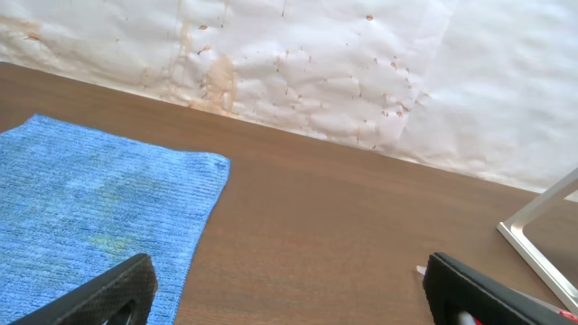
How far would the fingers have to move in a straight line to touch the cloth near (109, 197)?
0.315 meters
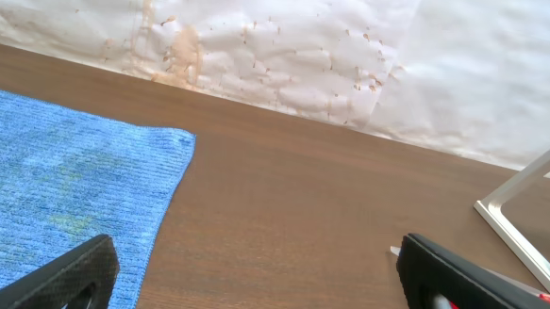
How far would the fingers have to move in a straight line to touch the cloth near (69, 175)?
0.313 meters
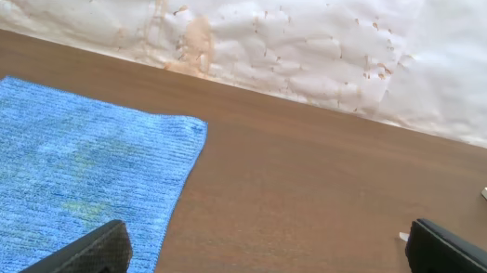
How far would the fingers have to move in a straight line to touch the cloth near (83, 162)?
0.314 meters
